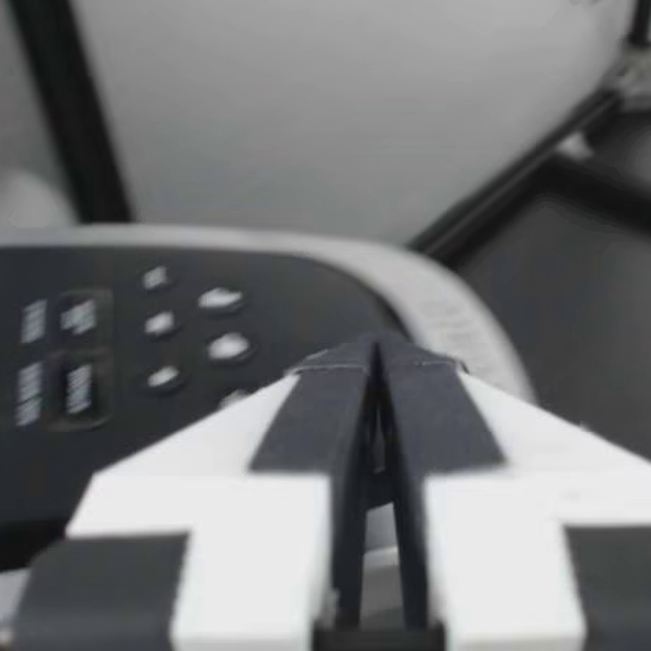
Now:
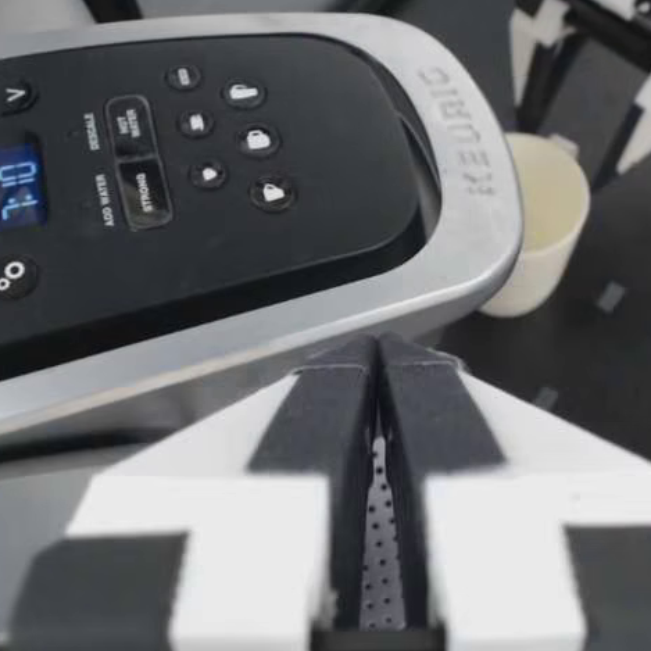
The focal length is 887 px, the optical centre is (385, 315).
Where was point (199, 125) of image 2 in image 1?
[165, 324]
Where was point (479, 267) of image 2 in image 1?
hidden
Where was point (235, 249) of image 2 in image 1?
hidden
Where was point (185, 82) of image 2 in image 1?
[159, 280]
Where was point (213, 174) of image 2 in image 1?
[169, 377]
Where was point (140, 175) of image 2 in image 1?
[78, 371]
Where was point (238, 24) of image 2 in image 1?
[229, 238]
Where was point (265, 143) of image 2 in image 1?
[239, 349]
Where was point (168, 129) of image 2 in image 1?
[129, 326]
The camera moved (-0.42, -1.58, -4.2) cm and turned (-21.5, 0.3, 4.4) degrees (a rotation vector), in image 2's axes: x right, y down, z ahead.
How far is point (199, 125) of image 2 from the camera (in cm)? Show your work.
Same point in image 1: (165, 324)
Lens distortion: small
Without the rotation = (165, 324) rotated by (21.5, -0.3, -4.4) degrees = (133, -5)
Disparity in y = -5 - 125 = -130 px
Pixels from centre = -5 - 315 = -320 px
Depth = (focal length * move down - pixels from centre * move ahead) / disparity = (887 * (-1.58) - (-320) * (-4.2)) / (-130) = (-1401.46 - 1344) / (-130) = -2745.46 / (-130) = 21.1 cm
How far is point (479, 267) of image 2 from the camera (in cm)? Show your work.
Same point in image 1: hidden, so can't triangulate
Depth by eye: about 20.9 cm
